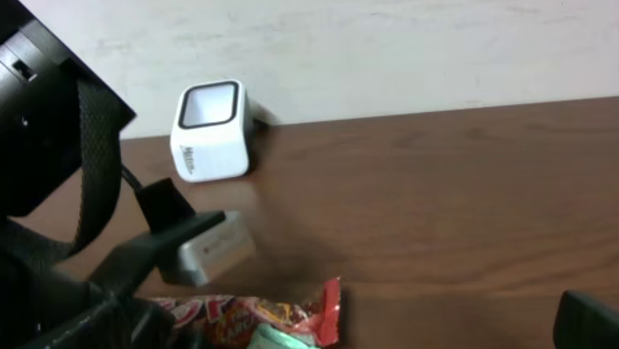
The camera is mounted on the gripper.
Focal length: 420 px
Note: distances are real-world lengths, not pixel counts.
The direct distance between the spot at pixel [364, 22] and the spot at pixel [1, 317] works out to 48.1 cm.
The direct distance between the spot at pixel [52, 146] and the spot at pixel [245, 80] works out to 45.9 cm.
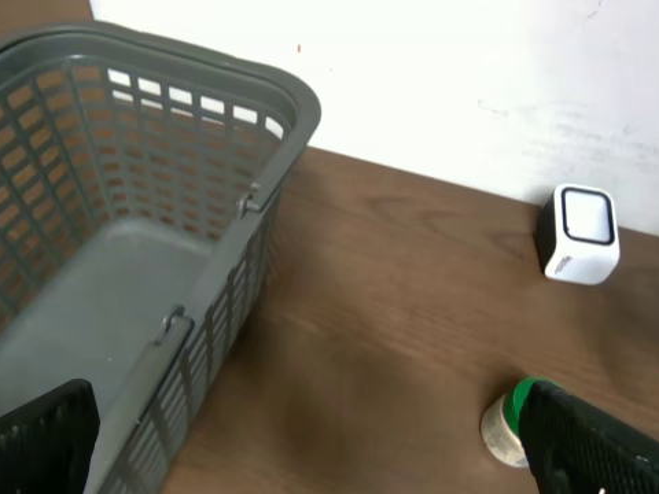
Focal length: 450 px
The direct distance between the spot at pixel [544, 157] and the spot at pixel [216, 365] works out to 57.1 cm.
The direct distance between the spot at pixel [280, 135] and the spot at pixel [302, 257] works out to 22.9 cm.
